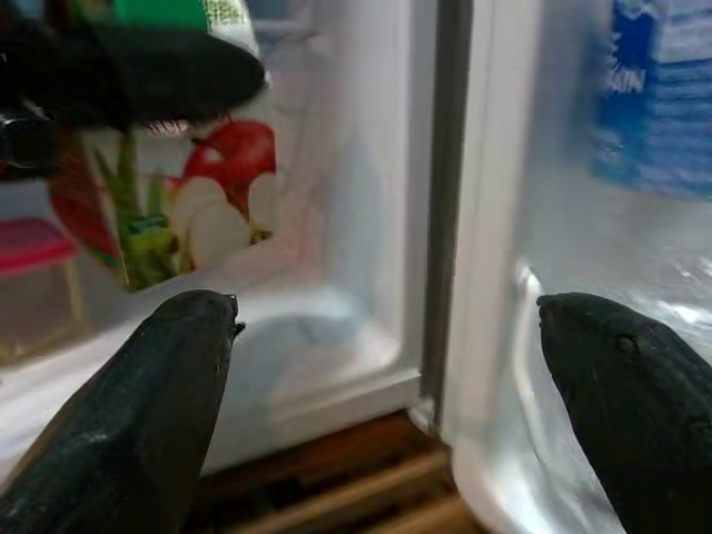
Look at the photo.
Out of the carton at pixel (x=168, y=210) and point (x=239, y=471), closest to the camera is the carton at pixel (x=168, y=210).
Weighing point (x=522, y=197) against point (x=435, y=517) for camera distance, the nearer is point (x=522, y=197).
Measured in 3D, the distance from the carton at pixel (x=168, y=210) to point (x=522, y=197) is 15.3 centimeters.
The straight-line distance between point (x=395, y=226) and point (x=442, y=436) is 12.9 centimeters.
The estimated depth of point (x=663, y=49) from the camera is 11.1 centimeters.
